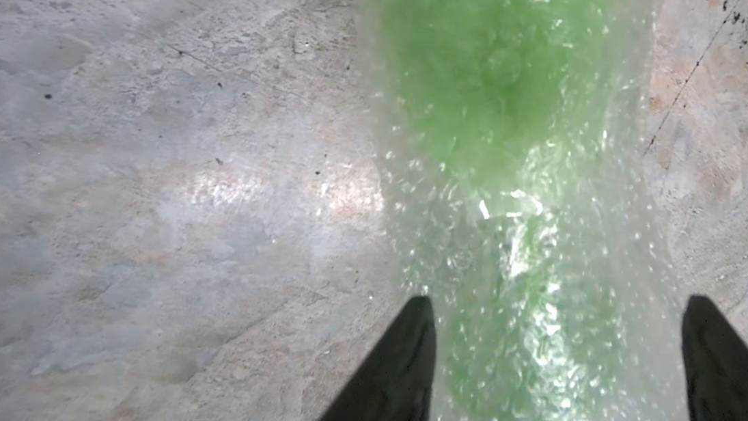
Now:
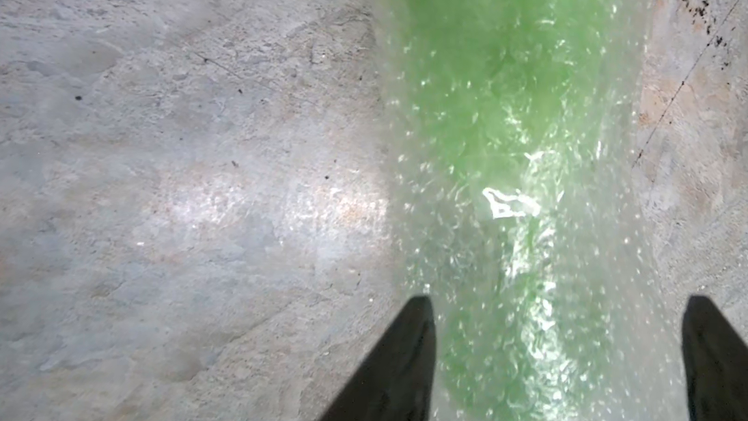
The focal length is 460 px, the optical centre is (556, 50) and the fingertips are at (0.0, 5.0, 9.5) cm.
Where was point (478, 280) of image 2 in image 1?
[478, 281]
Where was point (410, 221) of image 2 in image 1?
[402, 221]
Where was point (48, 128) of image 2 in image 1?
[19, 128]
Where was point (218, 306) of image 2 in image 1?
[211, 307]
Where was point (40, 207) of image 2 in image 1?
[17, 211]
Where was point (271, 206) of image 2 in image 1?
[260, 203]
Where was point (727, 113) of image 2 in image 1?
[746, 95]
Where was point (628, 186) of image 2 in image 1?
[639, 175]
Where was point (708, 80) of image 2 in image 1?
[725, 60]
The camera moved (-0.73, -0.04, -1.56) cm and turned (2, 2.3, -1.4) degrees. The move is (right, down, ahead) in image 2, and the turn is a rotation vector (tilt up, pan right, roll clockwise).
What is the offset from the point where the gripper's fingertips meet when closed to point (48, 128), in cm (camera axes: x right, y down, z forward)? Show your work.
Same point in image 1: (19, 128)
Lens distortion: small
With the camera's turn undone = (19, 128) rotated by (-2, -2.3, 1.4) degrees = (-33, 135)
Disparity in x = -33 − 48 = -81 px
Pixels from centre = -33 − 556 = -589 px
Depth = (focal length × move right − pixels from centre × move ahead) / disparity = (460 × (-0.73) − (-589) × (-1.56)) / (-81) = (-335.8 − 918.84) / (-81) = -1254.64 / (-81) = 15.5 cm
Right of the camera ≈ -17.2 cm
Down from the camera ≈ 2.4 cm
Offset = (right, down, depth) − fingertips = (-17.2, 2.4, 15.5) − (0.0, 5.0, 9.5) = (-17.2, -2.6, 6.0) cm
Would the fingertips close on that exact spot? no
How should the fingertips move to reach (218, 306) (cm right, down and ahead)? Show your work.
Same point in image 1: (211, 307)
Lens distortion: small
With the camera's turn undone = (211, 307) rotated by (-2, -2.3, 1.4) degrees = (167, 328)
Disparity in x = 167 − 218 = -51 px
Pixels from centre = 167 − 556 = -389 px
Depth = (focal length × move right − pixels from centre × move ahead) / disparity = (460 × (-0.73) − (-389) × (-1.56)) / (-51) = (-335.8 − 606.84) / (-51) = -942.64 / (-51) = 18.5 cm
Right of the camera ≈ -13.7 cm
Down from the camera ≈ 9.6 cm
Offset = (right, down, depth) − fingertips = (-13.7, 9.6, 18.5) − (0.0, 5.0, 9.5) = (-13.7, 4.6, 9.0) cm
Would the fingertips close on that exact spot? no
